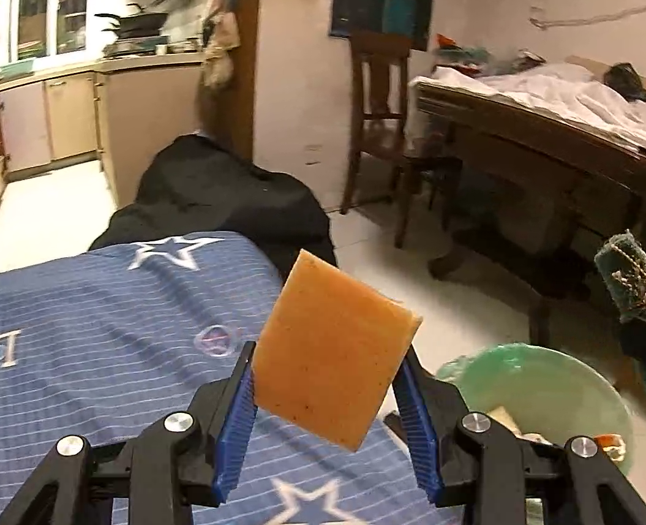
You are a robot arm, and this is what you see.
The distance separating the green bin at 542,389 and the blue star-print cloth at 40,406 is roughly 0.6 m.
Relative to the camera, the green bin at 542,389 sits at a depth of 0.4 m.
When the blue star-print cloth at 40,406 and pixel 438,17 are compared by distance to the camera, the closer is the blue star-print cloth at 40,406.
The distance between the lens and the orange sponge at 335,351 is 0.1 m.
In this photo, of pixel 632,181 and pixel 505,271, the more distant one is pixel 505,271.
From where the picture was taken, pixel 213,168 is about 1.4 m away.
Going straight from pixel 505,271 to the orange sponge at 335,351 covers 1.3 m.
